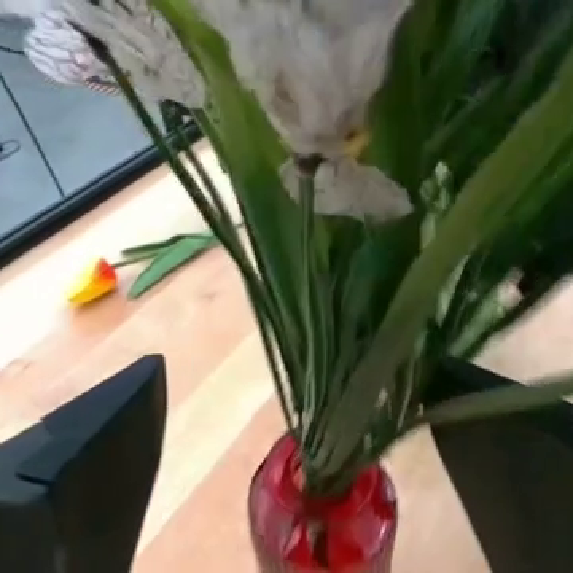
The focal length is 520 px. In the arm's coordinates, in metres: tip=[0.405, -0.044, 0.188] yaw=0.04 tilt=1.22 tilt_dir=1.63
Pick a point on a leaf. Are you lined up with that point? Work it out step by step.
Leaf: pixel (183, 252)
Where the gripper would land, going straight down: (290, 381)
Offset right in the picture: about -0.076 m
Offset up in the picture: about 0.314 m
Picture right, in the arm's axes = (cos(yaw), sin(yaw)) = (cos(0.04), sin(0.04)) = (0.999, 0.040)
Picture up, in the arm's axes = (-sin(yaw), cos(yaw)) = (-0.040, 0.999)
Move = offset right * picture right + offset up * picture up = -0.076 * (0.999, 0.040) + 0.314 * (-0.040, 0.999) = (-0.088, 0.311) m
Target = tip + move = (0.405, -0.044) + (-0.088, 0.311) = (0.317, 0.267) m
Length of the move = sqrt((-0.088)^2 + 0.311^2) = 0.323 m
Lined up (within 0.02 m)? 0.323 >= 0.02, so no
